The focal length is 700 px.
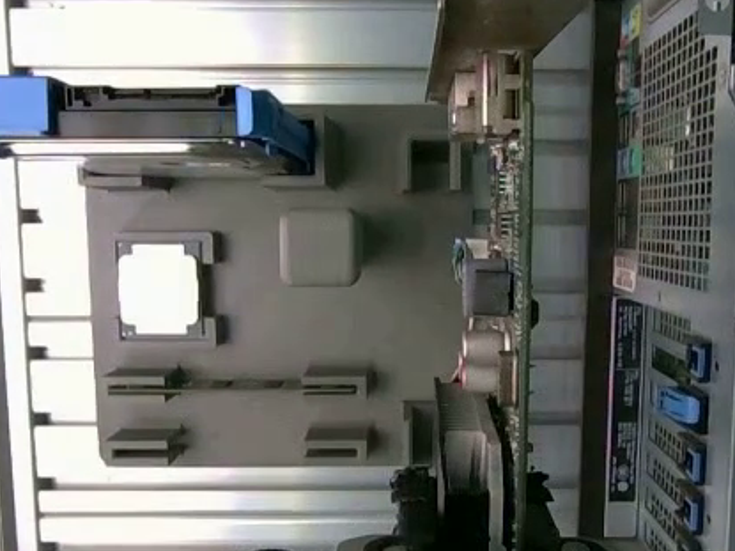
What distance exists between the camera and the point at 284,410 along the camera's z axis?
16.23 inches

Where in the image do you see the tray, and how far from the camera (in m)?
(383, 339), 0.407 m

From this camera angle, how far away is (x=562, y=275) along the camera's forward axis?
400 millimetres

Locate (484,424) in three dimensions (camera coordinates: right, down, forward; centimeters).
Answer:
(2.3, 2.9, 13.5)

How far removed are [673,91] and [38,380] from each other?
1.262 ft

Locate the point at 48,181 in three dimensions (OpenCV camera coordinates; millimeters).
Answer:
(-183, -54, 421)

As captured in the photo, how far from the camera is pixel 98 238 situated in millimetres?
411

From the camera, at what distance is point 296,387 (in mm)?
389

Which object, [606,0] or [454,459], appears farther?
[606,0]

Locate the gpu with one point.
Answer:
(487, 305)

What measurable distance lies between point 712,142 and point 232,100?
7.00 inches

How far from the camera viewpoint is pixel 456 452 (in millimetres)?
133

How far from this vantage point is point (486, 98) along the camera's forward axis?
131 mm

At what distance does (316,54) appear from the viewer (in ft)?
1.322

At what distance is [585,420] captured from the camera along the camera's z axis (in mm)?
392

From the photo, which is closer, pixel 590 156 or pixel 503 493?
pixel 503 493

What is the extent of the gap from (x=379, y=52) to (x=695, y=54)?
0.598 feet

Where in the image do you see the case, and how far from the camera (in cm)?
(700, 128), 26.4 cm

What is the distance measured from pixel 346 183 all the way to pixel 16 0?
0.707ft

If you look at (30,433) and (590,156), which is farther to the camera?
(30,433)
